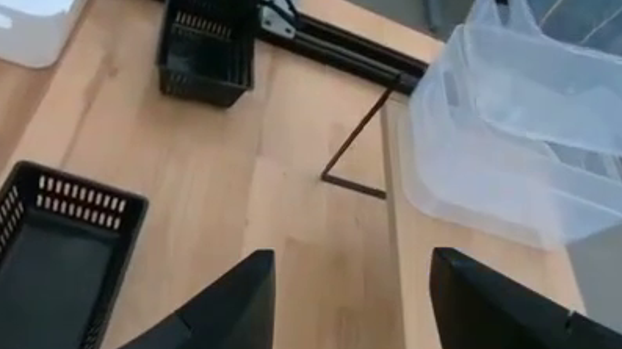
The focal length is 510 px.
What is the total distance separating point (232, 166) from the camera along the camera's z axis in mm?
567

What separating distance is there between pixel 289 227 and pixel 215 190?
8.9 centimetres

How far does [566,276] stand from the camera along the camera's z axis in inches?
18.31

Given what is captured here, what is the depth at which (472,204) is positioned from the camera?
1.385 feet

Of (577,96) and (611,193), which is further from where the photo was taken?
(611,193)

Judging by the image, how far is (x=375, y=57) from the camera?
0.778m

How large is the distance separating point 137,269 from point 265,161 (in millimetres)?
199

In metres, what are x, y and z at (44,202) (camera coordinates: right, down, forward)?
(-0.233, 0.025, 0.440)

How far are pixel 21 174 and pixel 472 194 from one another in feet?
1.203

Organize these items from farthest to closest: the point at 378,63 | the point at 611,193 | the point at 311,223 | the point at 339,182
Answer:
1. the point at 378,63
2. the point at 339,182
3. the point at 311,223
4. the point at 611,193

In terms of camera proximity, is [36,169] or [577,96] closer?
[577,96]

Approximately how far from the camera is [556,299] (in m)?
0.443

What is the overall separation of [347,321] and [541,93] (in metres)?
0.289

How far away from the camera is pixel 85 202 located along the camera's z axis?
1.446ft

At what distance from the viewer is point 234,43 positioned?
0.677 meters

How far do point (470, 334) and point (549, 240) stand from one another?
418mm

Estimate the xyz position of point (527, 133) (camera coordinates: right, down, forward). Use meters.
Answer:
(0.155, -0.029, 0.368)

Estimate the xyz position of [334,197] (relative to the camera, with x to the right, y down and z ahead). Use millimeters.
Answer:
(28, 28, 604)

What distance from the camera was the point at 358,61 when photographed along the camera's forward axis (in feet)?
2.474

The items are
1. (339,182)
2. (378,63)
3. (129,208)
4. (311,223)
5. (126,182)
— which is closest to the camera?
(129,208)

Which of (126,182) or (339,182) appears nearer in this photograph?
(126,182)

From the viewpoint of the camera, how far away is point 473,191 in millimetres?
410

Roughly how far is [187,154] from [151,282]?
0.506 ft
